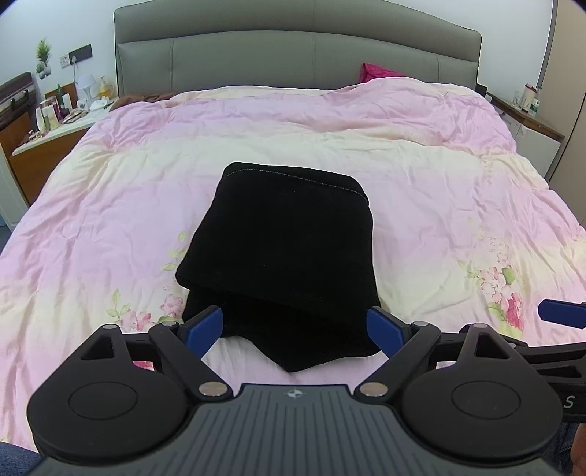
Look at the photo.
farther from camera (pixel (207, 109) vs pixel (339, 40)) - Pixel (339, 40)
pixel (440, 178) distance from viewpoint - 0.604 m
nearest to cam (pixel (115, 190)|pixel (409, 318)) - Pixel (409, 318)
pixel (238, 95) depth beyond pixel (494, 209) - 0.356 m
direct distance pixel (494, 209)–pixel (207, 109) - 0.866 m
